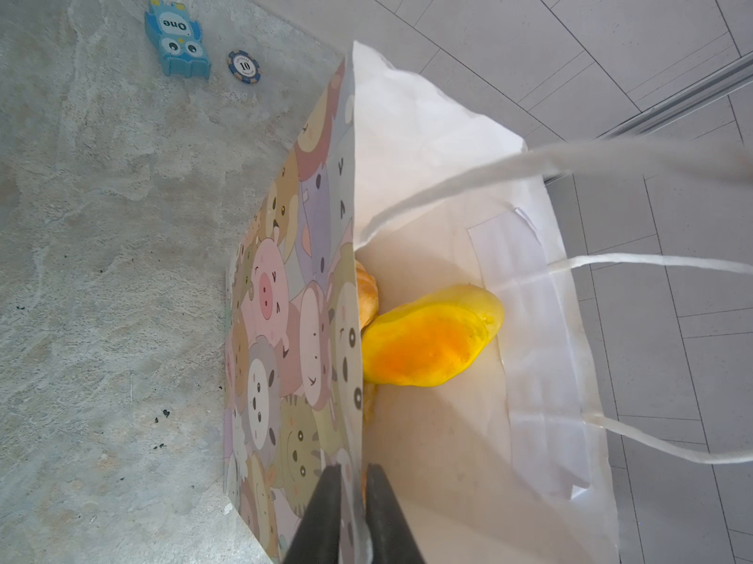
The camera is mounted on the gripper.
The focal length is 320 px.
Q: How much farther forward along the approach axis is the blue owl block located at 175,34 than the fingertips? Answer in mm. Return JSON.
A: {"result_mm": 361}
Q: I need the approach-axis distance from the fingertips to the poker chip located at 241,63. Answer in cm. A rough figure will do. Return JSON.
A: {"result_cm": 40}
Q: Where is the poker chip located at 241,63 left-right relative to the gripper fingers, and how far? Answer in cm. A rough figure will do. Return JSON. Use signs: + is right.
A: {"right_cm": -14}
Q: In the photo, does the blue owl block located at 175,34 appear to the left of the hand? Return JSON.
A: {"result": true}
